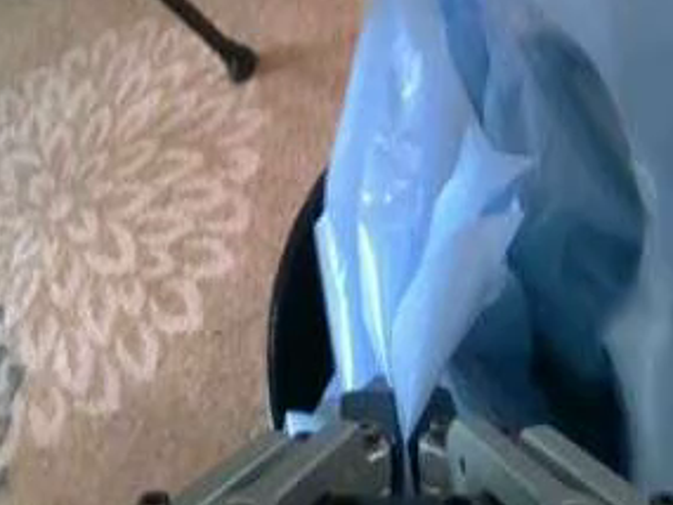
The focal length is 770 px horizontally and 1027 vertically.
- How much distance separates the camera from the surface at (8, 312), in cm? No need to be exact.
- That's 73 centimetres.
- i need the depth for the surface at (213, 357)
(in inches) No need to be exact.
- Approximately 25 inches.
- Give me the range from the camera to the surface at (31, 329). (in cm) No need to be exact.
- Roughly 70 centimetres.
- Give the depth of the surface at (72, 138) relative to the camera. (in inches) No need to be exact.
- I'd estimate 33 inches.
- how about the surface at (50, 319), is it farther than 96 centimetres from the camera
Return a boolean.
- false
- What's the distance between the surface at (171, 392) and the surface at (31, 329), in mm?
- The distance is about 169 millimetres.
